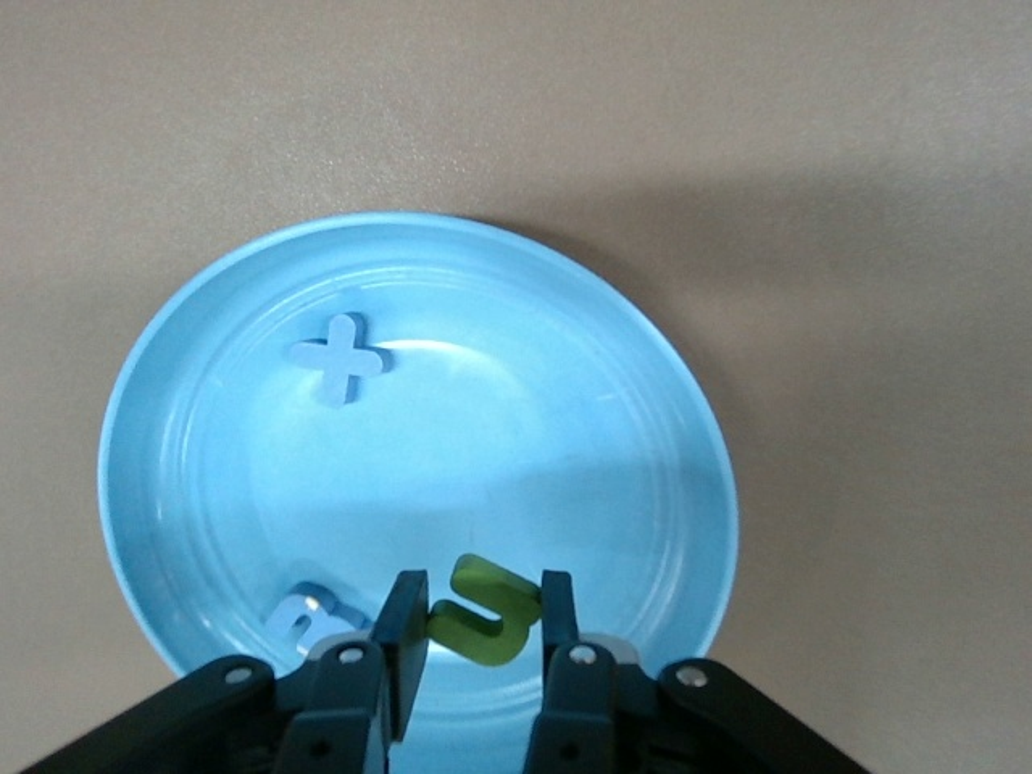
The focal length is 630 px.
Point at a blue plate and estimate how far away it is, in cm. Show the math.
Position in the image: (374, 395)
Edges: (100, 444), (721, 441)
Size in the image = sqrt((721 - 100)**2 + (444 - 441)**2) = 621 px
True size ~ 18.6 cm
Depth = focal length * true size / size in the image = 630 * 18.6 / 621 = 18.9 cm
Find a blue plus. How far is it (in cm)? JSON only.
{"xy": [334, 355], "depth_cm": 19.4}
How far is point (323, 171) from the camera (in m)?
0.190
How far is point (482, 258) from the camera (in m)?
0.179
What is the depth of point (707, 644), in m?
0.195
